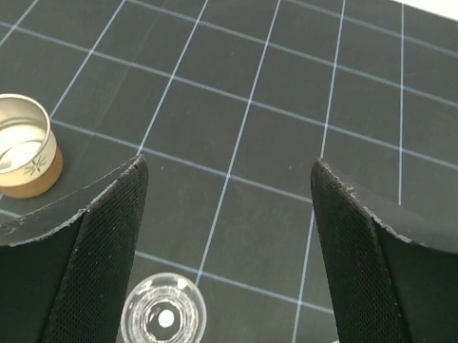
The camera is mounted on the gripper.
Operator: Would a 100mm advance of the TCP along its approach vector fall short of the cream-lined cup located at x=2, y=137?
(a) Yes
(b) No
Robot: a
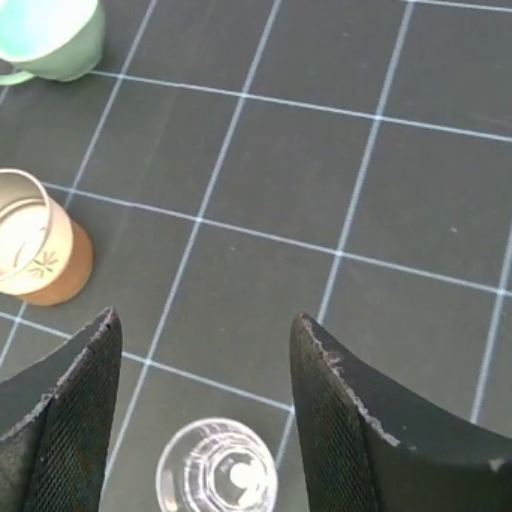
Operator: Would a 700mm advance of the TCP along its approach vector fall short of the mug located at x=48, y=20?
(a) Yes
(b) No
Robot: b
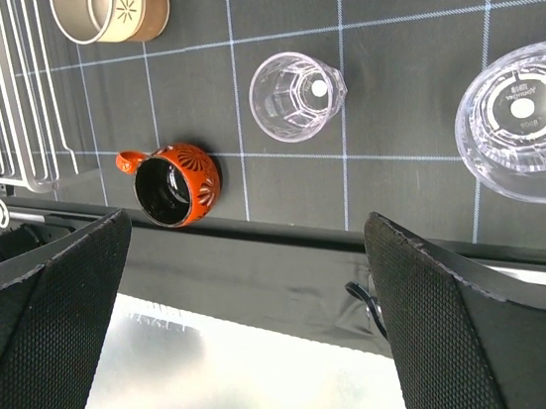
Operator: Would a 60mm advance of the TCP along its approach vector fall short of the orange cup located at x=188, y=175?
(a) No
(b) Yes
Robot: b
